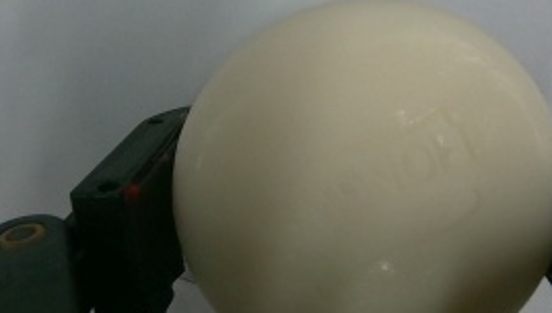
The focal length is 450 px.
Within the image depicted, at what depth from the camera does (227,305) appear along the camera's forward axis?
77 millimetres

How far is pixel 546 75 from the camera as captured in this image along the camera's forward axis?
0.317ft

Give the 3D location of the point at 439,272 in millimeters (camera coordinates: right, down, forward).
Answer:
(25, 18, 68)

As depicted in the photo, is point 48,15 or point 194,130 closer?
point 194,130

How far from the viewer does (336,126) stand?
2.57 inches

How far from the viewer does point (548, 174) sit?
6.9 cm

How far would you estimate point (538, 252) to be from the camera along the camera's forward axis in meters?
0.071

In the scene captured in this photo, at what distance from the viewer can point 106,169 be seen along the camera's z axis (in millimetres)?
77

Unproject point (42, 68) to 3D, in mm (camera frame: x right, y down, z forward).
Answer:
(-54, -21, 107)

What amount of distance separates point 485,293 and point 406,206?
0.020 m

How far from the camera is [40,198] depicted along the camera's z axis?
0.113m

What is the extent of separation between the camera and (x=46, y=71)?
0.107 m

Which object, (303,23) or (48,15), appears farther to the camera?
(48,15)

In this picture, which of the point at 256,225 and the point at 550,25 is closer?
the point at 256,225

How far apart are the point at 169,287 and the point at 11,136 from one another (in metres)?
0.059

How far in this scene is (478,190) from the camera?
0.216 ft

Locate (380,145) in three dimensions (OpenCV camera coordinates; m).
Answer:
(0.015, -0.002, 0.064)

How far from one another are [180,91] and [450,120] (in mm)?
64

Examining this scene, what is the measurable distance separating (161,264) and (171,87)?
4.3cm

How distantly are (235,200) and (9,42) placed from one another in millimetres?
74
